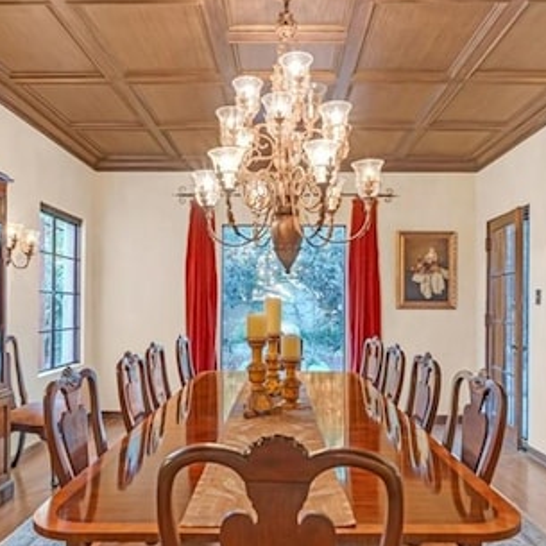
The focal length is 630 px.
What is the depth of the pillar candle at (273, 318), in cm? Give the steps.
Endpoints: (273, 295), (273, 336)
Real size: about 18.0 cm
Size in pixels = 336 - 295 = 41 px
Distance = focal length * real size / size in pixels = 630 * 18.0 / 41 = 276.6 cm
